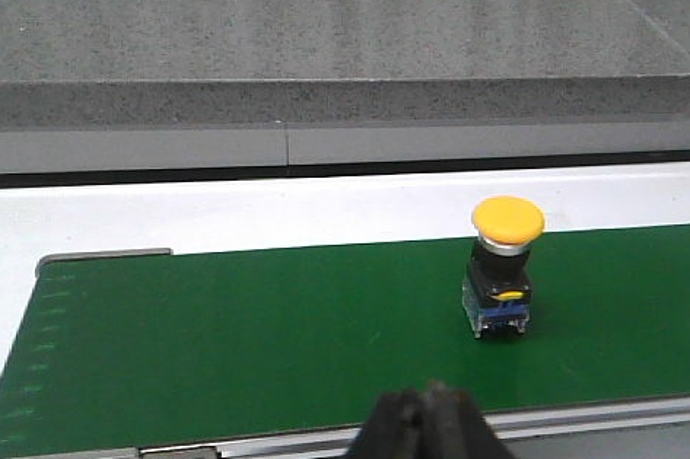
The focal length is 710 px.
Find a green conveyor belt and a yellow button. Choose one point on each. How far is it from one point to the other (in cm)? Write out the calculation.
Green conveyor belt: pixel (168, 348), depth ≈ 38.7 cm
Yellow button: pixel (505, 219), depth ≈ 36.5 cm
Offset in the image plane ≈ 19.2 cm
Depth offset = 38.7 − 36.5 = 2.2 cm
Distance = √(offset in the image plane² + depth offset²) = √(19.2² + 2.2²) = 19.3 cm
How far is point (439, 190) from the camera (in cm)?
65.2
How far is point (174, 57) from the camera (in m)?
0.611
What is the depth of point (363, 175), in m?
0.673
